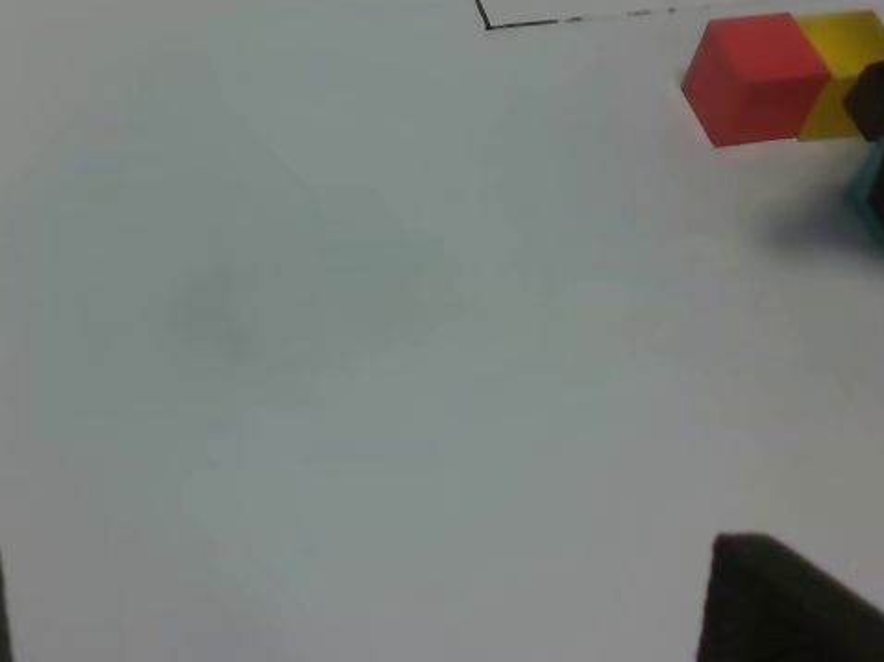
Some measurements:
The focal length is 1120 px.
The red block located at x=755, y=80 — how wide is it in reality (cm)? Just the number.
=> 6.1
Tell me the distance between the yellow cube located at x=849, y=41 and the red block located at x=755, y=80. Measure in cm. Just the number.
=> 4.8
From the camera, how far is the yellow cube located at x=849, y=41 (cm)? Just the number.
=> 48.6
